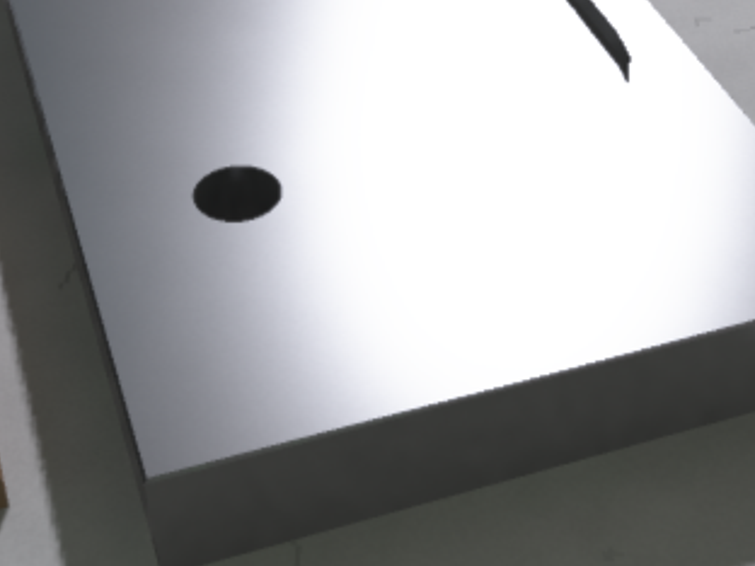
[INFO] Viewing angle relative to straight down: 47°
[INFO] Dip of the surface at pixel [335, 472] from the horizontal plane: 90°
